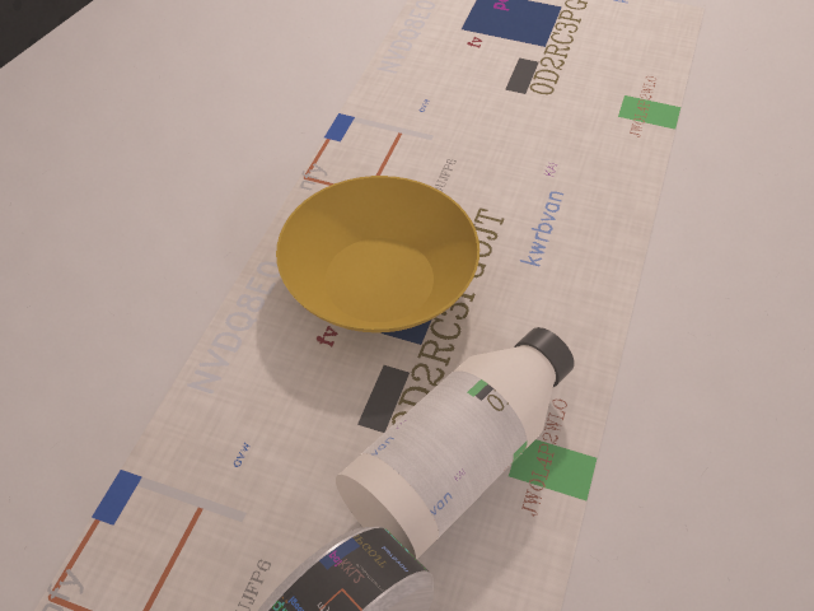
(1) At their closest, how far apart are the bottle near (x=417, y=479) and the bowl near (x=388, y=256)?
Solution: 0.033 meters
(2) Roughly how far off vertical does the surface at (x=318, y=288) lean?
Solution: 50°
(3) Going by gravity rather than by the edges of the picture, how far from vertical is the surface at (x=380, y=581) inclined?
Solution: 64°
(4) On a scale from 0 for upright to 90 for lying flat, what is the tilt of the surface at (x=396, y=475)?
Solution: 88°
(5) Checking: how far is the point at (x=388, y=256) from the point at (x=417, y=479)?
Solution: 0.180 meters
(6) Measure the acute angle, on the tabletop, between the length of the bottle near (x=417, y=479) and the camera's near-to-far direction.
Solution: 44°
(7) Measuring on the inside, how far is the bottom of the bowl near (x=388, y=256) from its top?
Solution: 0.029 meters
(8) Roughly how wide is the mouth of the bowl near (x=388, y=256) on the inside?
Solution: 0.114 meters
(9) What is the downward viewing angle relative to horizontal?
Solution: 53°
